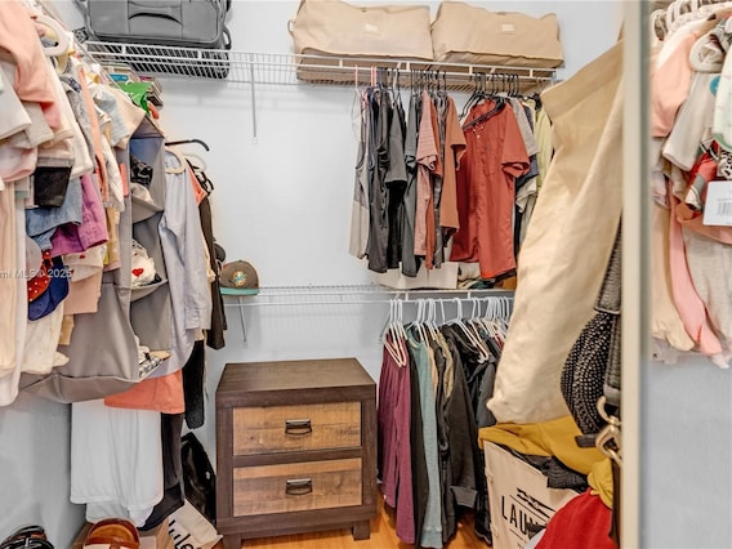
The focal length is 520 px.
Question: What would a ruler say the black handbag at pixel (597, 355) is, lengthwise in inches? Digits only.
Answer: 16.8

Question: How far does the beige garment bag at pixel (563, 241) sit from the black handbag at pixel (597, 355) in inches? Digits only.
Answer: 9.6

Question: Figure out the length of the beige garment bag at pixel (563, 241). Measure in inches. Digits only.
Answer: 33.3

